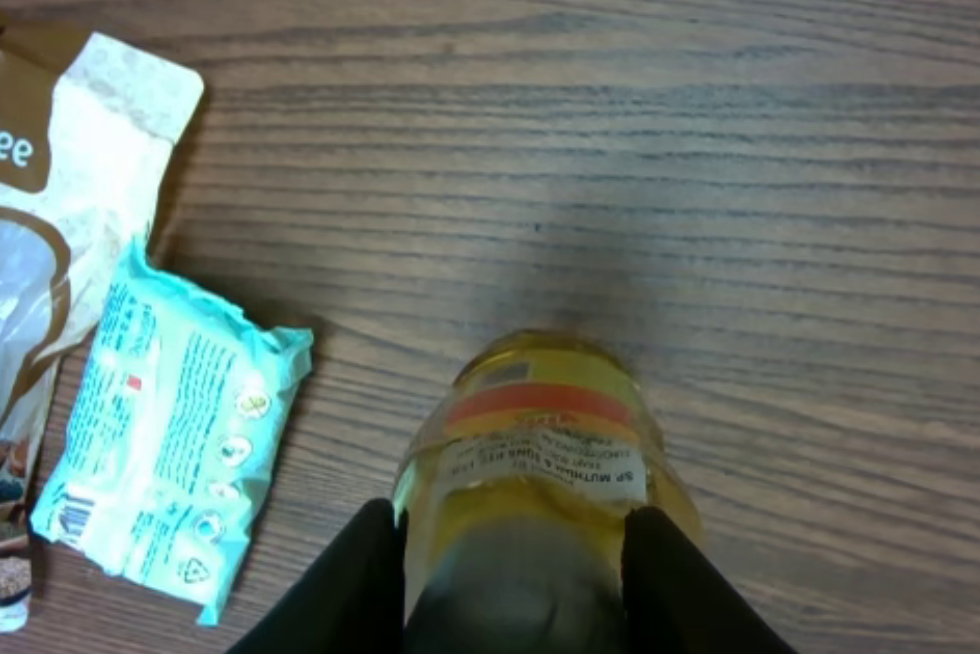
> In image pixels, stepping by dx = x of the bottle near (497,520) minus x of the brown snack pouch near (32,115) moves you which way, right or left?
right
> Which arrow key, left or right, moves a cursor on this image from the bottle near (497,520) toward the brown snack pouch near (32,115)?
left
> Picture a shutter sliding up over the image from the bottom. Which gets covered first: the bottle near (497,520) or the brown snack pouch near (32,115)?
the bottle
> If you pan a magnifier upward starting at the photo's bottom edge, which of the brown snack pouch near (32,115) or the bottle near (497,520) does it pass over first?
the bottle
